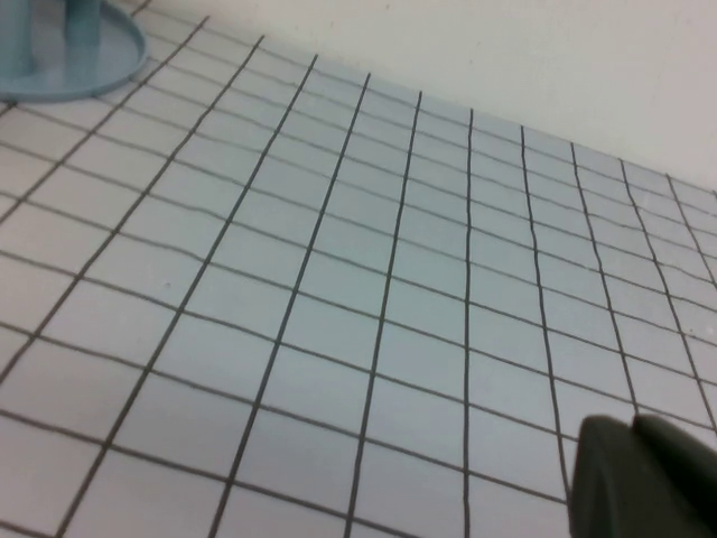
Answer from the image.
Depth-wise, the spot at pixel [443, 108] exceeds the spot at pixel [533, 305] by 167 mm.
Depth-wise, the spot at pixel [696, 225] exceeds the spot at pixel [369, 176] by 94 mm.
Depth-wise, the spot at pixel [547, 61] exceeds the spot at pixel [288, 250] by 185 mm.
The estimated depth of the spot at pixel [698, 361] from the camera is 400 mm.
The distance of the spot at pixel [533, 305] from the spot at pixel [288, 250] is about 146 mm.
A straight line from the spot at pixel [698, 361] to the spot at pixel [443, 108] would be 278 mm long.
